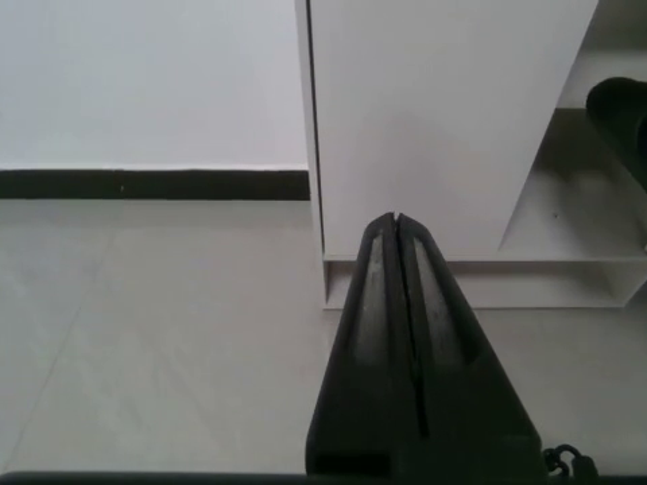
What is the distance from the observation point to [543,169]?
605 millimetres

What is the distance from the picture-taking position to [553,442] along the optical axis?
0.510 m

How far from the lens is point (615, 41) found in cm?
49.2

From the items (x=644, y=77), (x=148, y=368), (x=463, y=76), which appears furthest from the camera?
(x=148, y=368)

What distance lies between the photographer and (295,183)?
698 mm

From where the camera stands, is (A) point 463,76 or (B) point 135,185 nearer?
(A) point 463,76

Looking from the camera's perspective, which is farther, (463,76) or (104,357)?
(104,357)

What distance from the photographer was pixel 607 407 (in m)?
0.531

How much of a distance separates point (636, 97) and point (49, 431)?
693 mm

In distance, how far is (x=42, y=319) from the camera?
0.619m

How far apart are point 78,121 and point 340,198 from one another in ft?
1.407

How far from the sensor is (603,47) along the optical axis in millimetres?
483

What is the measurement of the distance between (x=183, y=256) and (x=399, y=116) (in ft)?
1.385

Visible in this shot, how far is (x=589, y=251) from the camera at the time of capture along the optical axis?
0.526 meters

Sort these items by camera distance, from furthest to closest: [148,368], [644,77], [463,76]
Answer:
[148,368] > [644,77] > [463,76]

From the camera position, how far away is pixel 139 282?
64.7 cm

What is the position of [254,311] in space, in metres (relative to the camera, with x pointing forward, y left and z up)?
(0.614, 0.095, -0.096)

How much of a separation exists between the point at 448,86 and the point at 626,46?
302 millimetres

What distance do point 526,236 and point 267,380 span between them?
1.238 ft

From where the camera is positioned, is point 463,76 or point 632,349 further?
point 632,349

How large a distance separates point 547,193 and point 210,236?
19.56 inches

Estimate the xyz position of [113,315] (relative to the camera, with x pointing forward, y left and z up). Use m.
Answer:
(0.618, 0.285, -0.101)

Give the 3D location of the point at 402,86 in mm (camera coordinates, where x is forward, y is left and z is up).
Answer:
(355, -65, 127)
